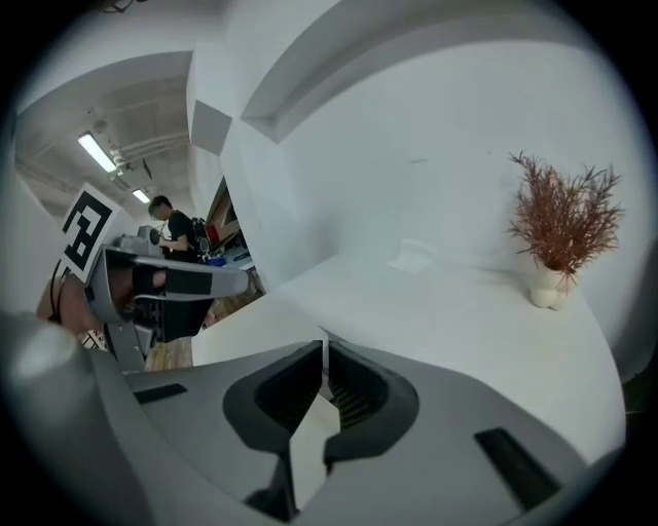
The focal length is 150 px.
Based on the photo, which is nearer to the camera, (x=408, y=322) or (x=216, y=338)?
(x=408, y=322)

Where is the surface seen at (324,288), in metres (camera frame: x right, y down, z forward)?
(-0.008, 0.068, 0.428)

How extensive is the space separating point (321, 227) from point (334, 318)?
462 mm

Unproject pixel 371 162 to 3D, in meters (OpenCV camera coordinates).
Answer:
(0.132, -0.301, 0.405)

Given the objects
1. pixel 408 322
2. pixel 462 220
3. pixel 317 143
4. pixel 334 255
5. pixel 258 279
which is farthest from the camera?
pixel 258 279

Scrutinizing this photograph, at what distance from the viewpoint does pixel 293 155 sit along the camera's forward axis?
599mm

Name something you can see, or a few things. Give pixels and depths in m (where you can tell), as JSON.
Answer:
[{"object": "white card", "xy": [412, 255], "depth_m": 0.435}, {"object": "small white pot", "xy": [549, 291]}]

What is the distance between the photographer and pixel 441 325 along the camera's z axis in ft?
0.734

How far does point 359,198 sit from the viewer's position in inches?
19.24

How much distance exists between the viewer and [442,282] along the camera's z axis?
1.055ft

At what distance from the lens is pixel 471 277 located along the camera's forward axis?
0.976 ft

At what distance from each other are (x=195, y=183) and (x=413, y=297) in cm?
373.1

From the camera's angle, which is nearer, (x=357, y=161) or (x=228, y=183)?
(x=357, y=161)

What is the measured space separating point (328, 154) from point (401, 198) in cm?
30.6

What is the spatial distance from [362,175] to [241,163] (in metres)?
0.542

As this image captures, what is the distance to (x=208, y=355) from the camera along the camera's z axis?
264mm

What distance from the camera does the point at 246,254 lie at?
1209 mm

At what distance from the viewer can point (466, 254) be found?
12.86 inches
